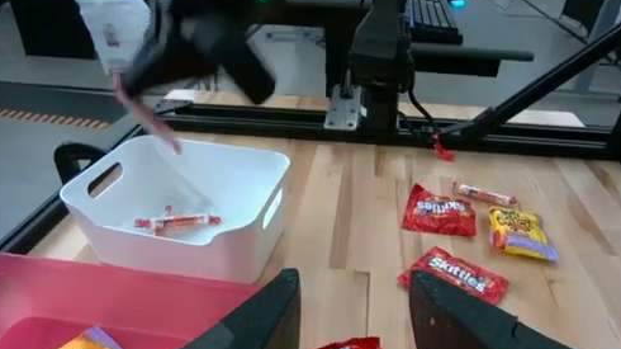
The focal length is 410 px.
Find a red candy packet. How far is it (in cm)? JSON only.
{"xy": [472, 278], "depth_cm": 40.2}
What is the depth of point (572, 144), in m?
0.614
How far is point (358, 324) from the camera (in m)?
0.364
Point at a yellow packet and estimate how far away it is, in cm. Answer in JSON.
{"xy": [520, 237], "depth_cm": 44.0}
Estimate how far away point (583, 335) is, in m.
0.356
